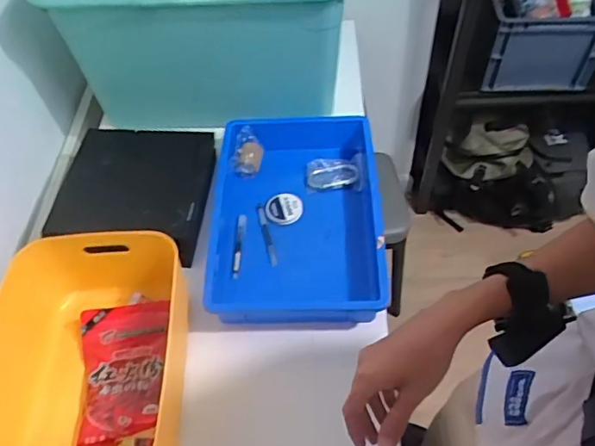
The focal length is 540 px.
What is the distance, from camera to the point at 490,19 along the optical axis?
138.6 cm

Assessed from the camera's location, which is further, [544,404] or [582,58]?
[582,58]

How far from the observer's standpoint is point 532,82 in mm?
1458

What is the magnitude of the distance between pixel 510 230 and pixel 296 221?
3.745ft

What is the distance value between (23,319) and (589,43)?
1427mm

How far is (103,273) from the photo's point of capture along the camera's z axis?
889mm

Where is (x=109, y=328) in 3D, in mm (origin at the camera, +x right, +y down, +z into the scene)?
(-304, 171, 872)

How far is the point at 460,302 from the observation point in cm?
48.8

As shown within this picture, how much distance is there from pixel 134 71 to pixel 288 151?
36.7 cm

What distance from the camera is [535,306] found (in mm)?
492

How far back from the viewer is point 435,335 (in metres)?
0.48

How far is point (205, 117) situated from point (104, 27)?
37.8cm

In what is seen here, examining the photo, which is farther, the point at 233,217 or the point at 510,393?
the point at 233,217

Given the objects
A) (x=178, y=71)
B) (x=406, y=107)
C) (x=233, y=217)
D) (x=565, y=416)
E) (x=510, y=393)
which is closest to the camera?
(x=565, y=416)

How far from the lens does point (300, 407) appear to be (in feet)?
2.57

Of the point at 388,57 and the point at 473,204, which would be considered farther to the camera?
the point at 473,204

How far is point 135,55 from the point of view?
1.08m

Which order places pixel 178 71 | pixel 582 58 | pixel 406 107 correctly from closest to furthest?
pixel 178 71
pixel 582 58
pixel 406 107

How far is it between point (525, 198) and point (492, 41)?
0.56m

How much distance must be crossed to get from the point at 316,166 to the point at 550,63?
773mm

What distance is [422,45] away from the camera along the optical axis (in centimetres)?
149.6

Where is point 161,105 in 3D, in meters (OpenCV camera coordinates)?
(-0.319, -0.277, 1.263)

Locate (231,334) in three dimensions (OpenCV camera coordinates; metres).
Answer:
(-0.109, 0.184, 0.885)
